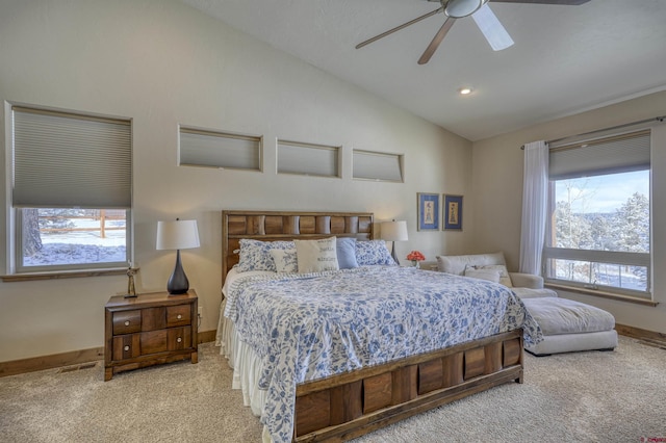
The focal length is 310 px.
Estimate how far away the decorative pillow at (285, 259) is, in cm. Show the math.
Opposite edges: (271, 257), (297, 257)
True size ≈ 26.5 cm
Size in pixels = 297 - 271 = 26 px
Depth = focal length · true size / size in pixels = 310 · 26.5 / 26 = 316.0 cm
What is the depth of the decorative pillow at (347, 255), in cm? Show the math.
Opposite edges: (345, 237), (348, 269)
True size ≈ 35.2 cm
Size in pixels = √((348 - 345)² + (269 - 237)²) = 32 px
Depth = focal length · true size / size in pixels = 310 · 35.2 / 32 = 341.0 cm
